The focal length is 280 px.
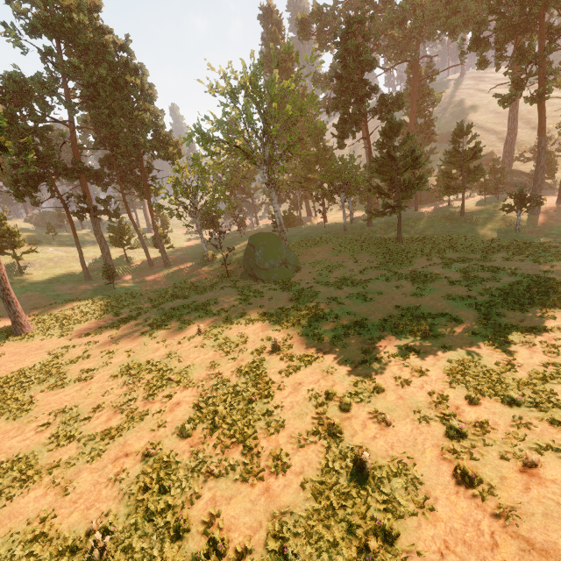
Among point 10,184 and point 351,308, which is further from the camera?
point 10,184

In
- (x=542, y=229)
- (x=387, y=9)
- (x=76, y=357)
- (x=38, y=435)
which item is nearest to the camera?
(x=38, y=435)

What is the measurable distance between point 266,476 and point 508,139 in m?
62.5

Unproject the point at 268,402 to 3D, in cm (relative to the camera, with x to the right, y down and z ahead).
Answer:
(-55, 567, 1300)

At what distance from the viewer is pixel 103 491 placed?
9.89 meters

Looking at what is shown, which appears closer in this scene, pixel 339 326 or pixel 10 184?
pixel 339 326

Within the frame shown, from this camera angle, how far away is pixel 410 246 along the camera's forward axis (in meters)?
33.5

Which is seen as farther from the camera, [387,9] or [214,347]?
[387,9]

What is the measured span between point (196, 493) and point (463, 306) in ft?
63.6

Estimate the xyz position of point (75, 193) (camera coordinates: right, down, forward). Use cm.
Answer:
(-5153, -2196, 7062)

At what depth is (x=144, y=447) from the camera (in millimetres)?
11484

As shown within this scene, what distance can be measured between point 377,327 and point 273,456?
11.5 metres

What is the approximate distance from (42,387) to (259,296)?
53.8 ft

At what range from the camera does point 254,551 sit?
25.1 ft

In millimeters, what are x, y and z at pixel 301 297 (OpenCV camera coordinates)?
(1901, 1513, 24828)

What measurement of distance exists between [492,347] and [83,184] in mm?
46210

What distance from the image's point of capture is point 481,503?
763 centimetres

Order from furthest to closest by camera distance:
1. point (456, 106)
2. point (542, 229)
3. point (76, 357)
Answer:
point (456, 106) > point (542, 229) > point (76, 357)

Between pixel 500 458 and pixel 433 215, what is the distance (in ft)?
124

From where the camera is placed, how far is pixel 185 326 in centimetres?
2233

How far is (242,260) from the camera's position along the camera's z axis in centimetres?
3884

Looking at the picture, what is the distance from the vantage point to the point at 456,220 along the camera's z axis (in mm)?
37344

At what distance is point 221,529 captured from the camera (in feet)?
27.2
